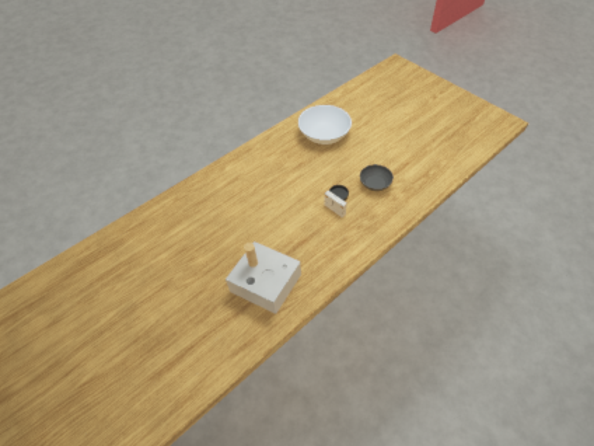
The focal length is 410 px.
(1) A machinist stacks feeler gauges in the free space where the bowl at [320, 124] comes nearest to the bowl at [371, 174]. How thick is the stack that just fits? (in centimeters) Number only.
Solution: 12.2
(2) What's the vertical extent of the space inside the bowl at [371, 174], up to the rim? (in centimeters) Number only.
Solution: 2.5
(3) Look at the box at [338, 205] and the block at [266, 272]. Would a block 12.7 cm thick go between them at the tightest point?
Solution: yep
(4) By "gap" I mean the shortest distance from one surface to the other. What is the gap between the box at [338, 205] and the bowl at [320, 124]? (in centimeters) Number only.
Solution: 18.8
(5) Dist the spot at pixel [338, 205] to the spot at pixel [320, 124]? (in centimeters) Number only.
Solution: 35.3
